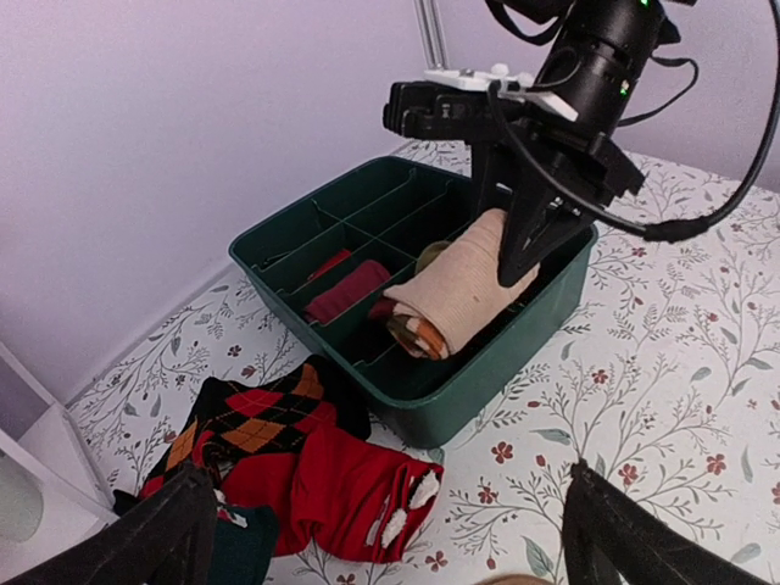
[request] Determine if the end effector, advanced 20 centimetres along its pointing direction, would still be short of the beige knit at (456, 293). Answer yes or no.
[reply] no
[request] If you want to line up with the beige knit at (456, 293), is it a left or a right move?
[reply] right
